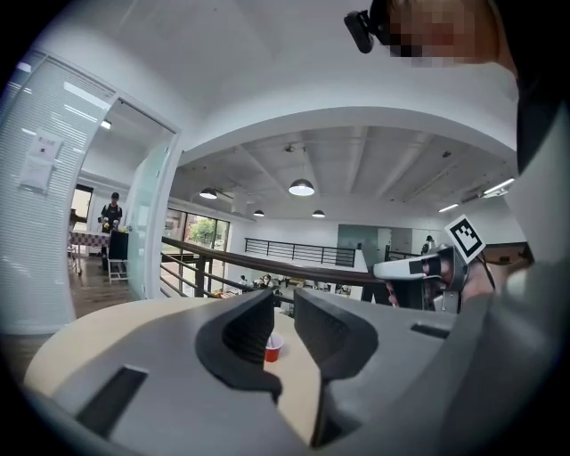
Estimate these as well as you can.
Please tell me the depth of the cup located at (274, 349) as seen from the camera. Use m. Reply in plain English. It's about 0.3 meters away.
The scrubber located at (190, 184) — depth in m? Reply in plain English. I don't see a scrubber.
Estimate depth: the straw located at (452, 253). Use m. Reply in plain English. The camera can't see the straw from here.
